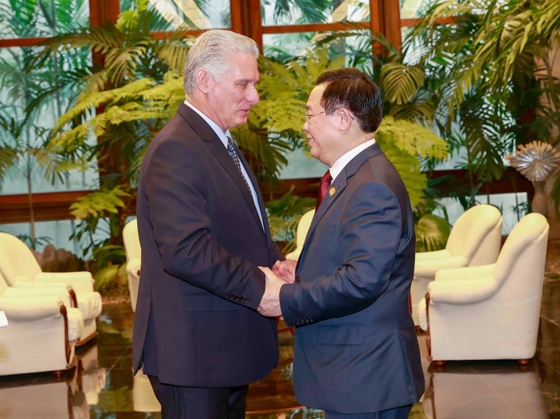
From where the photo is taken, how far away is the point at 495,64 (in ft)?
26.4

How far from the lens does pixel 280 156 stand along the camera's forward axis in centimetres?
925

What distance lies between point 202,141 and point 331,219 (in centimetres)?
53

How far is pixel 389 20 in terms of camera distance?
10781 millimetres

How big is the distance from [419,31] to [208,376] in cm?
750

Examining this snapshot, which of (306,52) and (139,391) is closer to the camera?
(139,391)

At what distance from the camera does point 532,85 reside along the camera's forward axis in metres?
10.4

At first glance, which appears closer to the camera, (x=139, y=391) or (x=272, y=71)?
(x=139, y=391)

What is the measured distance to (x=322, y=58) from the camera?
30.2 ft

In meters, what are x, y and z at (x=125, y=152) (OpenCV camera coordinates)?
(-1.75, -0.65, 9.32)

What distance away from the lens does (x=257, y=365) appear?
2764 millimetres

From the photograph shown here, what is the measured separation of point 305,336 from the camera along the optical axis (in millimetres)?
2590

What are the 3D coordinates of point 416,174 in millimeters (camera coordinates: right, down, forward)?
(1409, -367, 8523)

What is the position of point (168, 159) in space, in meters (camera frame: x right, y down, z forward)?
(-0.35, -0.16, 2.62)

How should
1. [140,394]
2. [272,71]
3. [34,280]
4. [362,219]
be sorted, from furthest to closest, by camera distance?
[272,71] > [34,280] > [140,394] > [362,219]

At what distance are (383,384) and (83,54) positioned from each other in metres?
9.06

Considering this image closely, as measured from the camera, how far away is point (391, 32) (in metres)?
10.8

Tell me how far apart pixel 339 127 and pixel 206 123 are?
501mm

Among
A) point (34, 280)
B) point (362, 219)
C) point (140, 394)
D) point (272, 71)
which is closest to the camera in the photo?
point (362, 219)

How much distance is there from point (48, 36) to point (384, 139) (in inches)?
188

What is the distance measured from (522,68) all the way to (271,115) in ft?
11.3

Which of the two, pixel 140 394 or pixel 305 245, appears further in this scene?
pixel 140 394

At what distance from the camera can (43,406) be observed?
5.20 m
